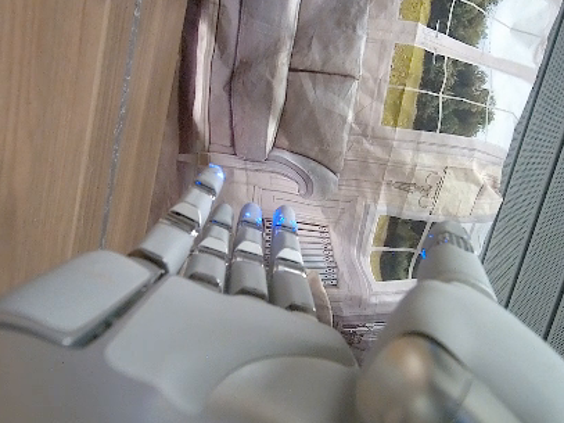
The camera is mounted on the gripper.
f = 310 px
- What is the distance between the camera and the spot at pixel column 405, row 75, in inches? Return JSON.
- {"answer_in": 25.7}
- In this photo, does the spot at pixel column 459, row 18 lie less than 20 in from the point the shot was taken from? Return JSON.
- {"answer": false}
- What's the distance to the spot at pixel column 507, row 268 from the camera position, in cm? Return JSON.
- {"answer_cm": 144.0}
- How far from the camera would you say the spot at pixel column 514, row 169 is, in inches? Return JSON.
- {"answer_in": 56.7}
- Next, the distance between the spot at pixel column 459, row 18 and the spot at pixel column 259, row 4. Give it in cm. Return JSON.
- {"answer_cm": 42.7}
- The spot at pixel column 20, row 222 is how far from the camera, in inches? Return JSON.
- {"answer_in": 8.7}
